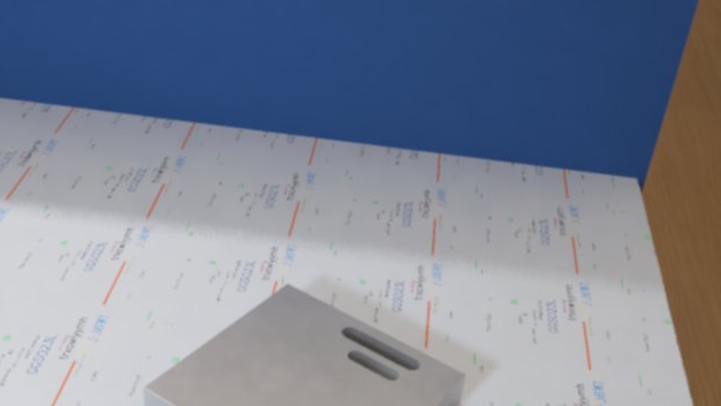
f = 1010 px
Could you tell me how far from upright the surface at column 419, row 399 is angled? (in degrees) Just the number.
90

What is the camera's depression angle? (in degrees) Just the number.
32

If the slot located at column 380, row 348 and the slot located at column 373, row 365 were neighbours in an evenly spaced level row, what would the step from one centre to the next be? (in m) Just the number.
0.026

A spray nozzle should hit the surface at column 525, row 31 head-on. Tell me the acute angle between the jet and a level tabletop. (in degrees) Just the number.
0

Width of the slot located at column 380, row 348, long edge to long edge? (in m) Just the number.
0.017

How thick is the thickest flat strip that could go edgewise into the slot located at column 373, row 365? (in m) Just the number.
0.015

